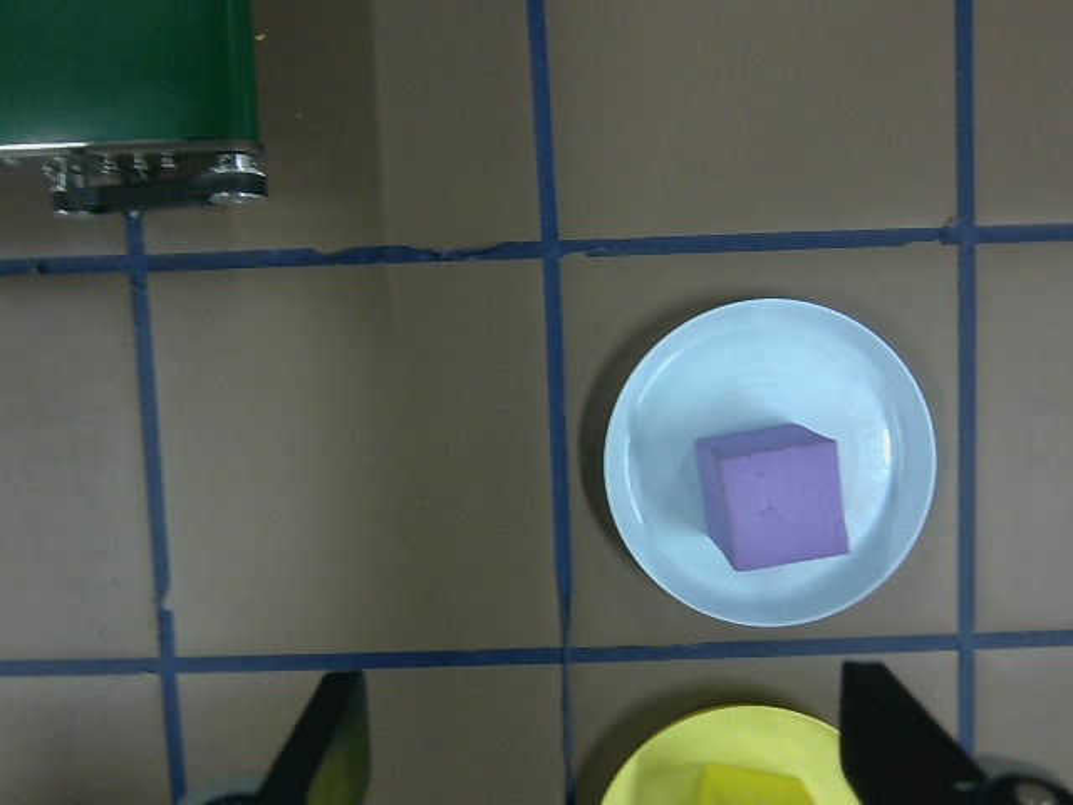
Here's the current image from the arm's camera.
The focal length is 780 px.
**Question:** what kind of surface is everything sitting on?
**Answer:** Brown surface with a blue tape grid

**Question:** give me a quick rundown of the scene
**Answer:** Top-down view of a brown surface marked into a grid with blue tape. A purple block sits on a pale blue-white plate at right, and a yellow plate with a yellow block is partly cut off at the bottom. A green object with a metallic edge is in the top left, and dark gripper fingers show at the bottom edge.

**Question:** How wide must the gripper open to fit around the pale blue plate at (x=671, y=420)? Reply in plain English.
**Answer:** The width of the pale blue plate at (x=671, y=420) is 19.3 cm.

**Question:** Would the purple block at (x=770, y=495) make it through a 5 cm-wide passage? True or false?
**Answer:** false

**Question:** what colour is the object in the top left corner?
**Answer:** Dark green, with shiny metallic parts

